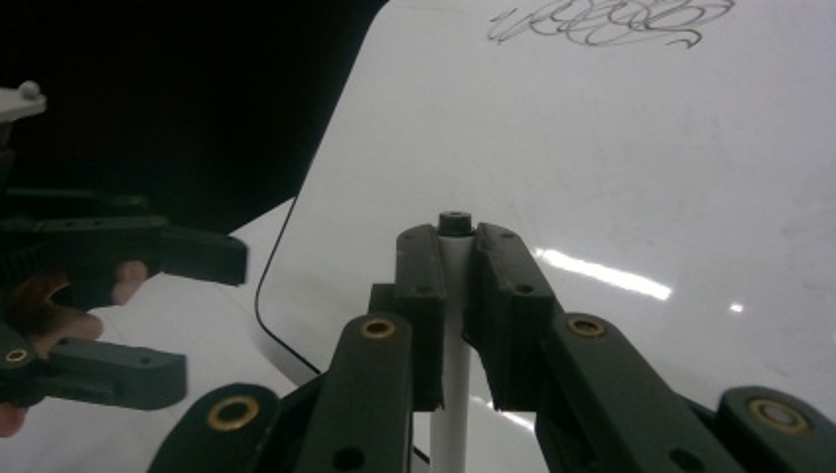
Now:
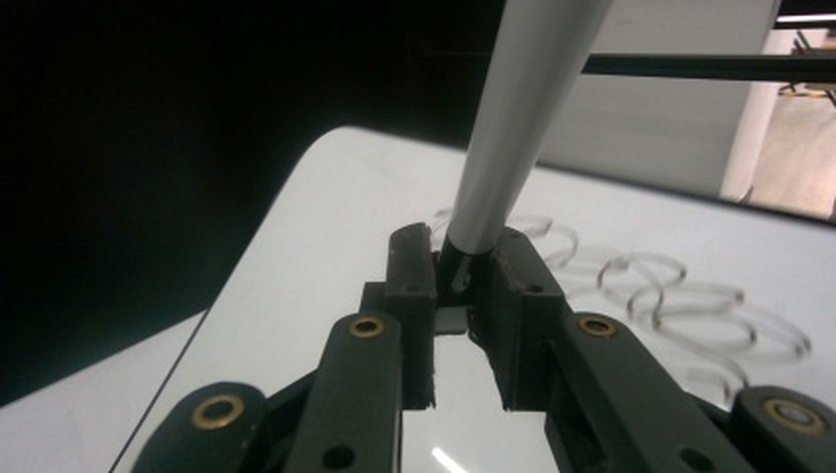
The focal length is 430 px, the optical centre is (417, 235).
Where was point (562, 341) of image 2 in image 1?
on the gripper
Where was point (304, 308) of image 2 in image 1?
[401, 112]
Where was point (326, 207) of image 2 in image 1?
[402, 48]
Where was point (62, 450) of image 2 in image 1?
[208, 293]
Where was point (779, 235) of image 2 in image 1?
out of view
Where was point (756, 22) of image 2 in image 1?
out of view
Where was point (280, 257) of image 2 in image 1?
[372, 90]
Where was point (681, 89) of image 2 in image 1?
out of view
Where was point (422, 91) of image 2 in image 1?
hidden
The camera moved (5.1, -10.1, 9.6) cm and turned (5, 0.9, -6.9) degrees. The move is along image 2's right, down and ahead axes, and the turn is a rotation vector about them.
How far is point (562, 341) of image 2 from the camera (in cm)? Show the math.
In image 1: it moves with the camera, so can't triangulate
Depth ≈ 6.9 cm
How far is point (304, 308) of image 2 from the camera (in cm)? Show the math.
In image 1: (401, 112)
Lens distortion: small
Corrected for the turn = (401, 112) rotated by (-5, -0.9, 6.9) degrees = (407, 150)
Parallax in y = 150 - 308 = -158 px
Pixels from centre = 150 - 235 = -85 px
Depth = (focal length * move down - pixels from centre * move ahead) / parallax = (430 * (-10.1) - (-85) * 9.6) / (-158) = (-4343 - (-816)) / (-158) = -3527 / (-158) = 22.3 cm
